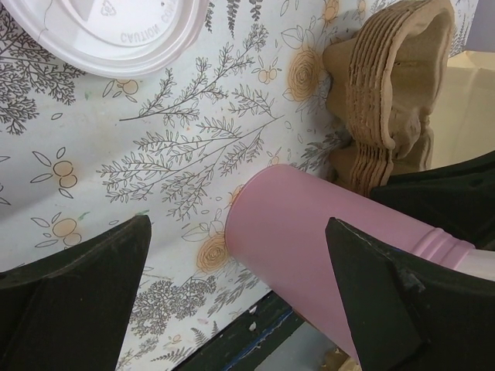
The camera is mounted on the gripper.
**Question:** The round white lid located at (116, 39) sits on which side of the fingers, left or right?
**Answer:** left

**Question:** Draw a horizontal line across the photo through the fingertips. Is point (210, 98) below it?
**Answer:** no

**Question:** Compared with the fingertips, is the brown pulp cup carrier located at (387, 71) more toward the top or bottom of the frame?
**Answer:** top

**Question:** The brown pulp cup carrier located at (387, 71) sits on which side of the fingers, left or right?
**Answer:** right

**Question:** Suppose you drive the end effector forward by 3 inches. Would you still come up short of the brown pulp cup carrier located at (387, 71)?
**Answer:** yes

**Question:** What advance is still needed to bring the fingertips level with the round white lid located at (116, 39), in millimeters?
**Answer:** 67

